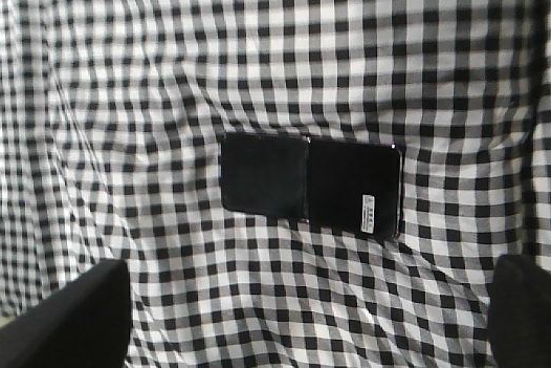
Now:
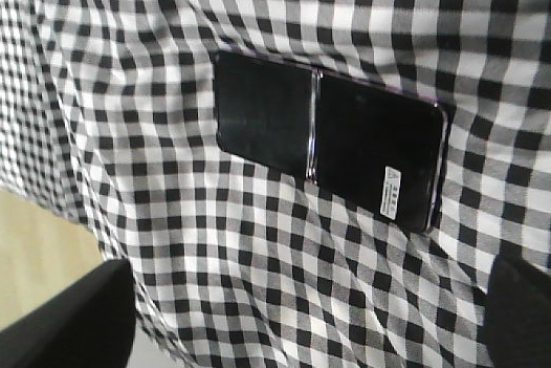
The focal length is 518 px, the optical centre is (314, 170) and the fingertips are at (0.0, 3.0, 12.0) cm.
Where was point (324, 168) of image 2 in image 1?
[314, 206]
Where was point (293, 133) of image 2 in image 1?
[288, 185]
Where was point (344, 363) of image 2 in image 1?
[345, 355]
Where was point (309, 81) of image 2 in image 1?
[299, 145]
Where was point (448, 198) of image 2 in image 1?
[408, 209]
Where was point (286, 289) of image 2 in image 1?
[292, 308]
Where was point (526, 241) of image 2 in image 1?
[462, 227]
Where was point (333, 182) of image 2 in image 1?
[322, 216]
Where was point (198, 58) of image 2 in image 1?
[208, 140]
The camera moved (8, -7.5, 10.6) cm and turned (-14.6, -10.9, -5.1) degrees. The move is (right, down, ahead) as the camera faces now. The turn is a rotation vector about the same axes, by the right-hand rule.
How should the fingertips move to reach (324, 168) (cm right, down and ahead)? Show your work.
Same point in image 1: (314, 206)
Lens distortion: small
Corrected for the turn = (314, 206) rotated by (14.6, 10.9, 5.1) degrees = (418, 76)
Parallax in x = 418 − 324 = 94 px
Pixels from centre = 418 − 314 = 104 px
Depth = (focal length × move right − pixels from centre × move ahead) ÷ parallax = (518 × 8 − 104 × 10.6) ÷ 94 = (4144 − 1102.4) ÷ 94 = 3041.6 ÷ 94 = 32.4 cm
Right of the camera = (x − centre x) × depth ÷ focal length = (324 − 314) × 32.4 ÷ 518 = 0.6 cm
Down from the camera = (y − centre y) × depth ÷ focal length = (168 − 170) × 32.4 ÷ 518 = -0.1 cm
Offset = (right, down, depth) − fingertips = (0.6, -0.1, 32.4) − (0.0, 3.0, 12.0) = (0.6, -3.1, 20.4) cm
Is that point where the fingertips would close? no
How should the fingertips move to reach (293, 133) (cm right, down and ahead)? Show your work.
Same point in image 1: (288, 185)
Lens distortion: small
Corrected for the turn = (288, 185) rotated by (14.6, 10.9, 5.1) degrees = (393, 52)
Parallax in x = 393 − 293 = 100 px
Pixels from centre = 393 − 314 = 79 px
Depth = (focal length × move right − pixels from centre × move ahead) ÷ parallax = (518 × 8 − 79 × 10.6) ÷ 100 = (4144 − 837.4) ÷ 100 = 3306.6 ÷ 100 = 33.1 cm
Right of the camera = (x − centre x) × depth ÷ focal length = (293 − 314) × 33.1 ÷ 518 = -1.3 cm
Down from the camera = (y − centre y) × depth ÷ focal length = (133 − 170) × 33.1 ÷ 518 = -2.4 cm
Offset = (right, down, depth) − fingertips = (-1.3, -2.4, 33.1) − (0.0, 3.0, 12.0) = (-1.3, -5.4, 21.1) cm
Is that point where the fingertips would close? no
